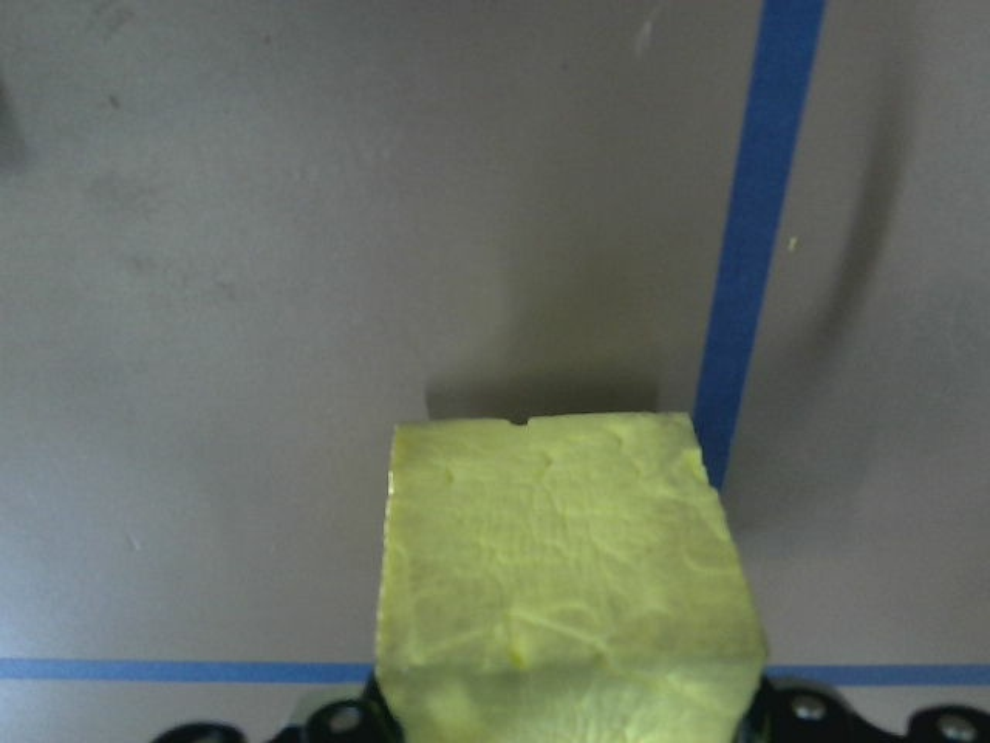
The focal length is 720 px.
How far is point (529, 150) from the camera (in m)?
0.132
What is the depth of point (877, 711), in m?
0.226
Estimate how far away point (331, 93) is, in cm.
12.7
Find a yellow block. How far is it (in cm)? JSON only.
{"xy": [565, 602], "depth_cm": 11.2}
